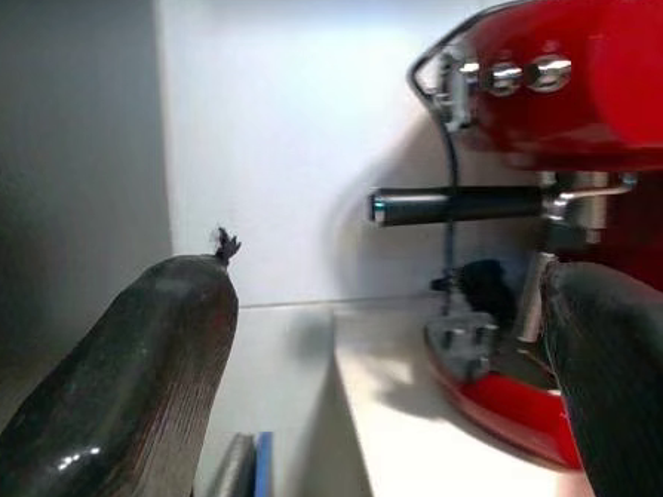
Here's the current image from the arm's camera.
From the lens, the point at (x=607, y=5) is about 32.4 cm away.
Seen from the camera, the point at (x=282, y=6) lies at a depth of 53.3 cm.
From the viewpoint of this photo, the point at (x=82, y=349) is 6.9 cm away.
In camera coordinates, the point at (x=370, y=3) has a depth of 54.1 cm.
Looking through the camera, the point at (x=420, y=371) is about 52.2 cm away.
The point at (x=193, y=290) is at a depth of 8.3 cm.
